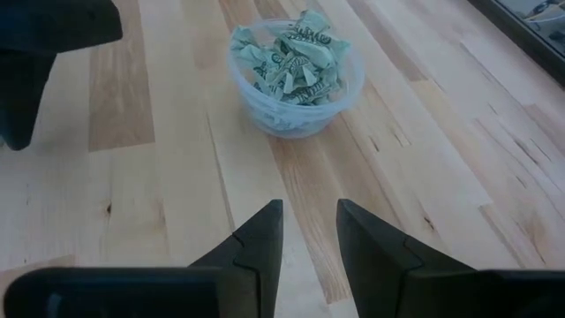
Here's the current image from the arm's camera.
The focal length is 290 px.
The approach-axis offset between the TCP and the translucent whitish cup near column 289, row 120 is 0.108 meters.
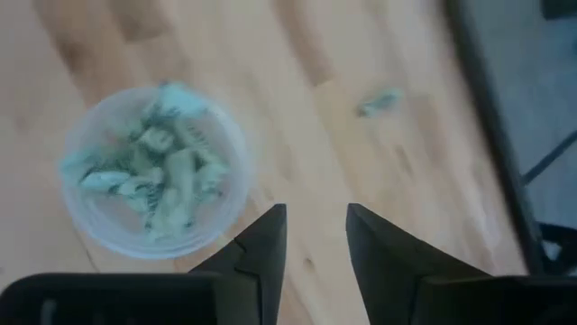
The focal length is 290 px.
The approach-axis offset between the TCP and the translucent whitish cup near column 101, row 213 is 0.050 meters.
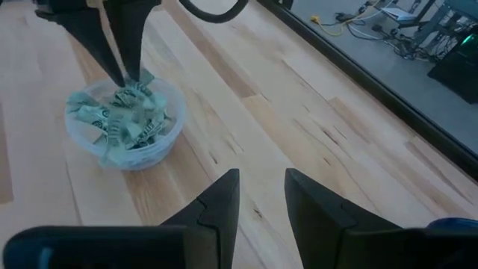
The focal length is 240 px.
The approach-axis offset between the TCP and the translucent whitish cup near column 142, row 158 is 0.100 meters.
